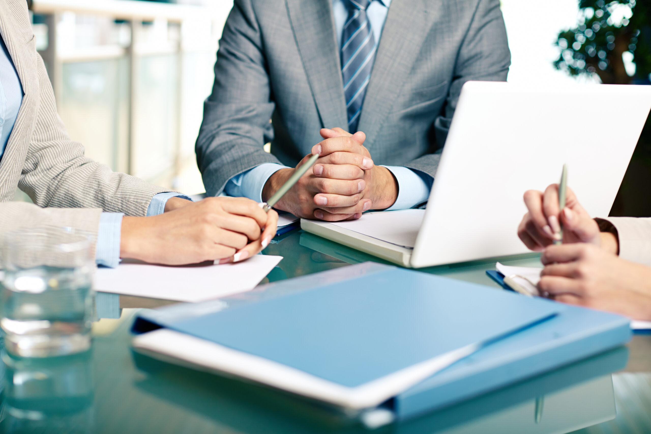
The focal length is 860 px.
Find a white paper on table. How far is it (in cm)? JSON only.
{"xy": [184, 279], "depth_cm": 87.8}
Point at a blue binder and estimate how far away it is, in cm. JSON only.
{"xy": [399, 329], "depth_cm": 70.0}
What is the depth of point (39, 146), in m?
1.20
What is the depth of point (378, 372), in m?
0.63
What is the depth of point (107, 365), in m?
0.70
